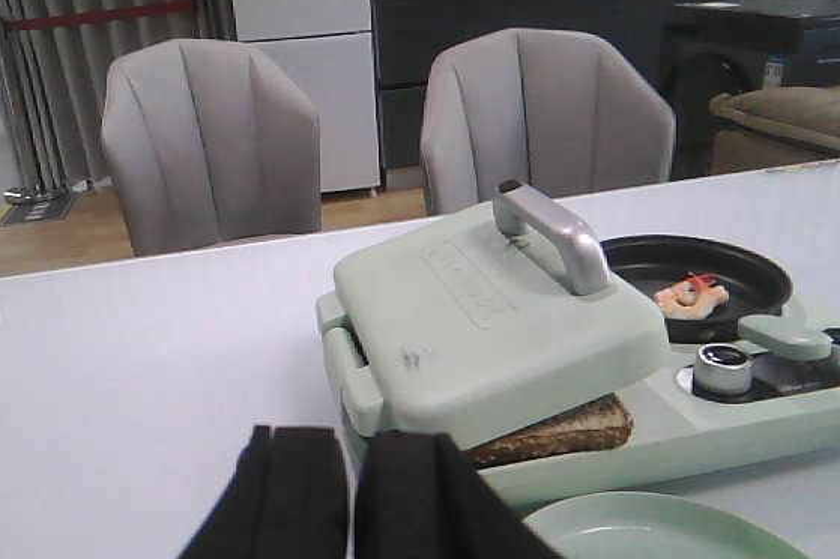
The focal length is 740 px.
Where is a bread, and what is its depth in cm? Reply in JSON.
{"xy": [601, 424], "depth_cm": 42.0}
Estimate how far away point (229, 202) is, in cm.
180.0
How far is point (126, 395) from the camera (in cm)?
63.4
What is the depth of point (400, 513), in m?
0.10
